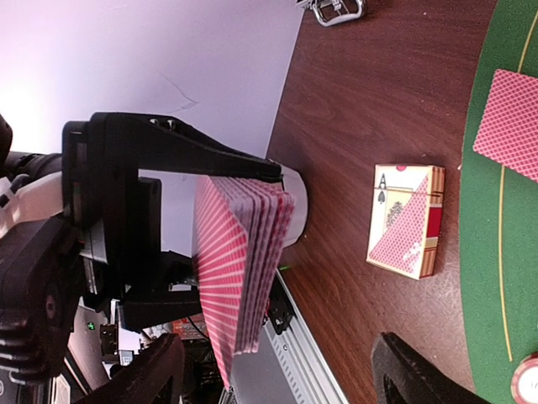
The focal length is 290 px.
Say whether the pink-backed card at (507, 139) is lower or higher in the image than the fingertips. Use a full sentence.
In the image, the pink-backed card at (507, 139) appears higher than the fingertips.
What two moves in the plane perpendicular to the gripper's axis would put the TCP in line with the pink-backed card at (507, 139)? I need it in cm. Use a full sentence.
To center the pink-backed card at (507, 139) on the tool axis, the gripper moves 15.2 cm right and 6.7 cm up.
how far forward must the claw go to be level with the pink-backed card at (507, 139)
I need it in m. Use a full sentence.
Ignoring sideways offset, the pink-backed card at (507, 139) is ahead of the fingertips along the tool axis by 0.083 m.
